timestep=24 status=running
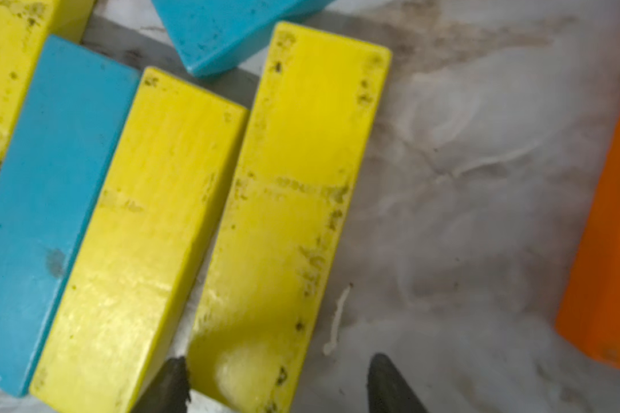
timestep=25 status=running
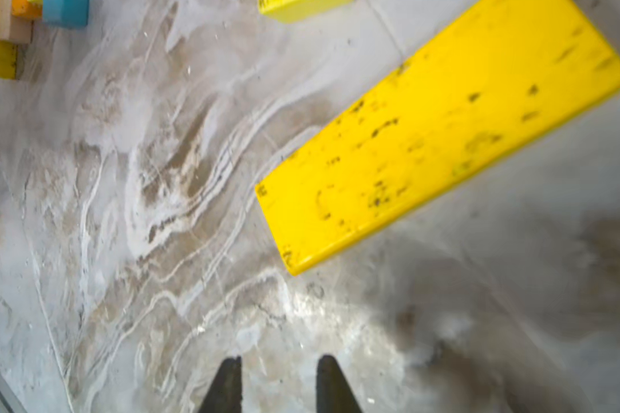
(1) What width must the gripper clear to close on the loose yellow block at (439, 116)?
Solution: approx. 3.0 cm
